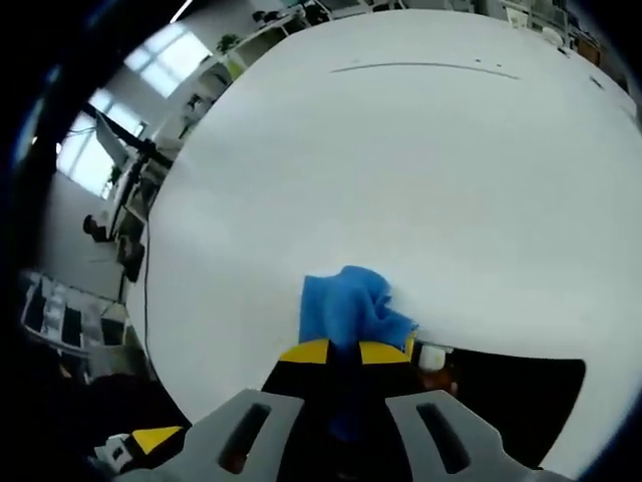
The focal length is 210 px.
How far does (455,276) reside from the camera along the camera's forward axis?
122 mm

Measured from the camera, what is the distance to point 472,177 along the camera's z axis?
0.136 meters

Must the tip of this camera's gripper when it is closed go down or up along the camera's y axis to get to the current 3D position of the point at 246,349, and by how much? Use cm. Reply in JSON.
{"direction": "down", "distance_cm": 4.0}

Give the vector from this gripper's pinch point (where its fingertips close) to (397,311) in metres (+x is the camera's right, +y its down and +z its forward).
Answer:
(0.031, -0.012, 0.003)

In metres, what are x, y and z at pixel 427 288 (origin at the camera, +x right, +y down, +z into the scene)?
(0.061, 0.028, 0.127)

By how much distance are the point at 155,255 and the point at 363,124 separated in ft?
1.375

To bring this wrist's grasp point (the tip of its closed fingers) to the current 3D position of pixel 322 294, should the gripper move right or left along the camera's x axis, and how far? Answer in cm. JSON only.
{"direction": "left", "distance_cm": 1.8}

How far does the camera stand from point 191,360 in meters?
0.188

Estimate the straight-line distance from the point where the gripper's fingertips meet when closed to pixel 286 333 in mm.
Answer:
58

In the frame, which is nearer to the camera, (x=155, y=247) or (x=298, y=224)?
(x=298, y=224)

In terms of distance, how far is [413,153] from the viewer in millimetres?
162

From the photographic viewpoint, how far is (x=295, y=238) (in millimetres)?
179

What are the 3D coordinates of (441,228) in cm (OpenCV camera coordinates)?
(7.6, -1.2, 13.6)

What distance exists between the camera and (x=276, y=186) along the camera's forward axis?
0.211 meters

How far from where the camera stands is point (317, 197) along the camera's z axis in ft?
0.606

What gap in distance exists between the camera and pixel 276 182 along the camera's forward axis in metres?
0.213

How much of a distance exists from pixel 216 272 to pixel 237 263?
0.036 meters

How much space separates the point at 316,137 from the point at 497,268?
0.215 m

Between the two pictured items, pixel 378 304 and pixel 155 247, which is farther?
pixel 155 247

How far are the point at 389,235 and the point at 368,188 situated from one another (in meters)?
0.046

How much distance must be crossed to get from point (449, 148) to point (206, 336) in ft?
1.012

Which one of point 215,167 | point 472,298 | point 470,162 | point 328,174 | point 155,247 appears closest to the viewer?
point 472,298

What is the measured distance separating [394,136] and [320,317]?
6.69 inches

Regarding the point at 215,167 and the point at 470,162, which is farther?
the point at 215,167

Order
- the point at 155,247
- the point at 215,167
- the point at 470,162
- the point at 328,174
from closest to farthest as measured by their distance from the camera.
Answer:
1. the point at 470,162
2. the point at 328,174
3. the point at 215,167
4. the point at 155,247

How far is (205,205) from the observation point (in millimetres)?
263

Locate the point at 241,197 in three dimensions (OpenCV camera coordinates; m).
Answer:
(-0.111, -0.057, 0.230)
